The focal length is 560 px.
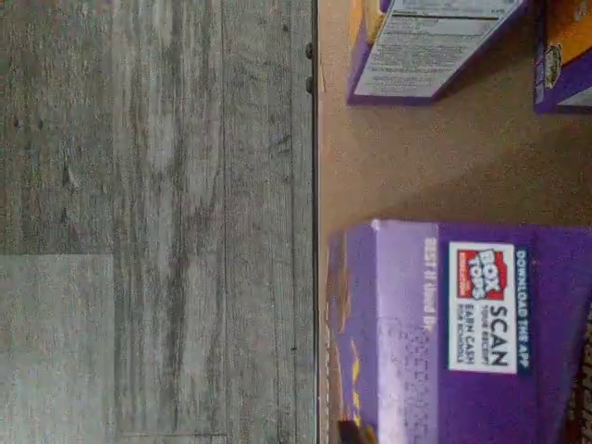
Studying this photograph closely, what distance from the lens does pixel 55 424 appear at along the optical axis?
381mm

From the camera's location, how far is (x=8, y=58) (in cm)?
38.2

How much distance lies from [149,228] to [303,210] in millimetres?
107

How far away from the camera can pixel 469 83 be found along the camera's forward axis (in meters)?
0.317

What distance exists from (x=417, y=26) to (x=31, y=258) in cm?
30.4

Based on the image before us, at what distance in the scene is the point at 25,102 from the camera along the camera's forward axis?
0.382m

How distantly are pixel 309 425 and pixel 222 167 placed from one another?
0.187 metres

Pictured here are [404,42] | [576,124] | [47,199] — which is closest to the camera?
[404,42]

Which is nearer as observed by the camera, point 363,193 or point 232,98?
point 363,193

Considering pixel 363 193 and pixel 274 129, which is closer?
pixel 363 193

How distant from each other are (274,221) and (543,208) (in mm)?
171

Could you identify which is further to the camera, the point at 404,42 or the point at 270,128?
the point at 270,128

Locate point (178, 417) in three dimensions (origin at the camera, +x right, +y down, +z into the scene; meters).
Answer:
(-0.086, 0.127, 0.384)

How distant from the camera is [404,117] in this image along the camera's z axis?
1.044 ft

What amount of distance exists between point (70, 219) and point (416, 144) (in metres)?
0.236

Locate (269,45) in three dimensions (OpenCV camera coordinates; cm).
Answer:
(-2.4, -12.9, 38.7)

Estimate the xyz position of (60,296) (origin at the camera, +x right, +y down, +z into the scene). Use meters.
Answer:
(-0.166, 0.044, 0.382)

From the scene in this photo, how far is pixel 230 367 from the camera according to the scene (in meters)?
0.385

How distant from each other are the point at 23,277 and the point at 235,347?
0.496ft

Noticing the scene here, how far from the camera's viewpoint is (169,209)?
38.5 centimetres

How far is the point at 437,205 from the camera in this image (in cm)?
32.0

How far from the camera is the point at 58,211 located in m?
0.382

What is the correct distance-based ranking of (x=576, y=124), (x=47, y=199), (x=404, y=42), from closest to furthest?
(x=404, y=42) → (x=576, y=124) → (x=47, y=199)
